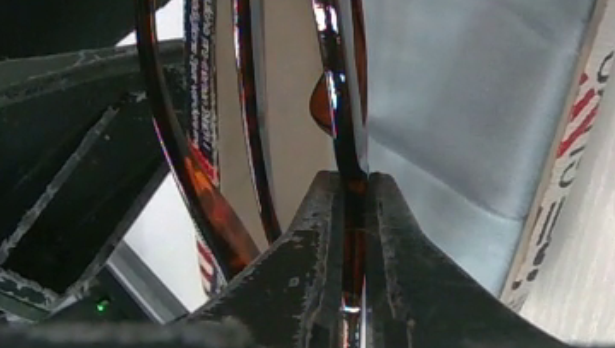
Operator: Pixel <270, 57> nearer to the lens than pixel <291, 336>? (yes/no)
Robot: No.
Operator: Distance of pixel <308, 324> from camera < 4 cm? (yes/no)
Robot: No.
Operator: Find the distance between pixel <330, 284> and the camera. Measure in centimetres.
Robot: 9 cm.
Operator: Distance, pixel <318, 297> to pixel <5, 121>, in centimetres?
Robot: 11 cm.
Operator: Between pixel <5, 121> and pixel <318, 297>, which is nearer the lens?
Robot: Pixel <318, 297>.
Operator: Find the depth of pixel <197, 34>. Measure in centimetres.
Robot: 15 cm.
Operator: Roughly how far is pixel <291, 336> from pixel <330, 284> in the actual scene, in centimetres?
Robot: 2 cm.
